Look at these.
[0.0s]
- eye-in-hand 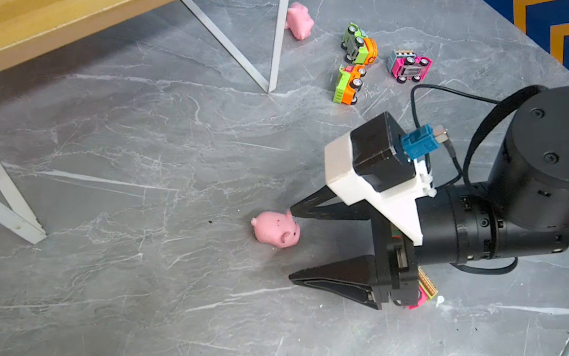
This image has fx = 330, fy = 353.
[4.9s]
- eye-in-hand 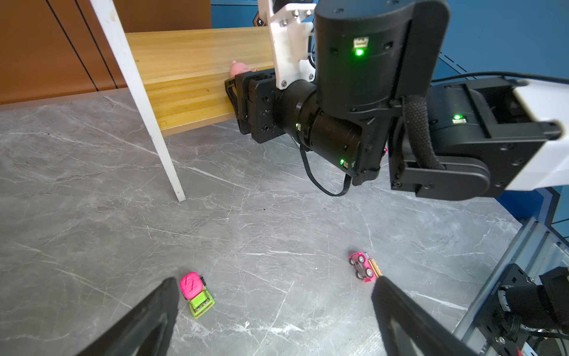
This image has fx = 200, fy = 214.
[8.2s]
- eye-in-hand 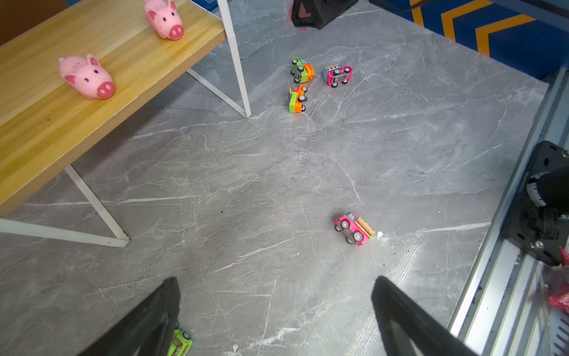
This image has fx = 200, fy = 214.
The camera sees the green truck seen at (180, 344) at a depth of 24 cm.
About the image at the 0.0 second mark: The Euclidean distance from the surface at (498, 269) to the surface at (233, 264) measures 29 cm.
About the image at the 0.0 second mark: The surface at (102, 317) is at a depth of 28 cm.
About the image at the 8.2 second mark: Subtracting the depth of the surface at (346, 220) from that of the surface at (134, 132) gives 10 cm.
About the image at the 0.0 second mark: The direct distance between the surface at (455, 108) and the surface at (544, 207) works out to 31 cm.
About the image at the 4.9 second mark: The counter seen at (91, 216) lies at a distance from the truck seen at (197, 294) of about 21 cm.
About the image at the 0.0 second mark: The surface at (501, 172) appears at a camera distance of 20 cm.
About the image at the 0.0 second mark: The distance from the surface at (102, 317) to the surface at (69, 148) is 17 cm.
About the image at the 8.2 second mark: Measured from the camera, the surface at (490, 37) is 46 cm away.
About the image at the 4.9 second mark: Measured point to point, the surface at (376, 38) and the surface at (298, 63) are 12 cm apart.
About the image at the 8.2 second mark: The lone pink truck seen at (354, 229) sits 28 cm from the camera.
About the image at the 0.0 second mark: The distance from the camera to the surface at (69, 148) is 35 cm.
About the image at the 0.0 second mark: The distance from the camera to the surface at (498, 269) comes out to 34 cm.
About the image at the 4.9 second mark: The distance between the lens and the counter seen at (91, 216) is 31 cm.
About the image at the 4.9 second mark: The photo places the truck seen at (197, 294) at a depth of 27 cm.
